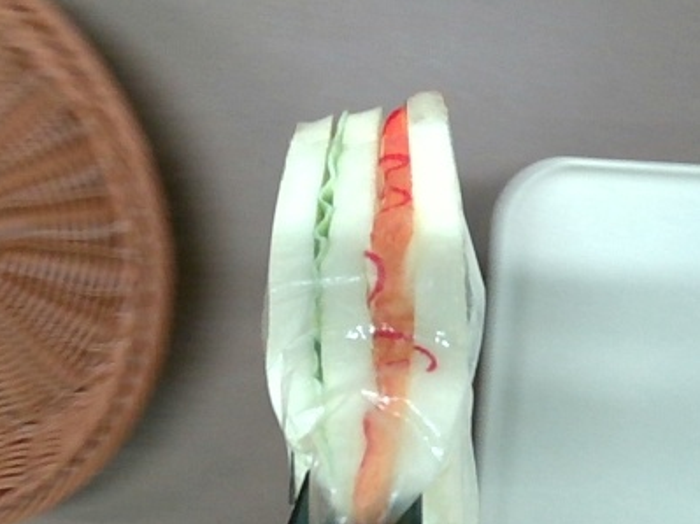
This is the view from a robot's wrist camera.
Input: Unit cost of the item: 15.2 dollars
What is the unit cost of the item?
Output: The unit cost of the item is 15.2 dollars.
Input: From the camera, how far is the sandwich @ [376, 314]? [mm] Return JSON.
Output: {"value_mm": 161}
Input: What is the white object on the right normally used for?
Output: Holding or carrying items
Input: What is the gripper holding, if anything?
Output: The gripper is holding a sandwich in clear plastic wrap.
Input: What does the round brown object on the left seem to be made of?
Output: It seems to be made of woven wicker or rattan.
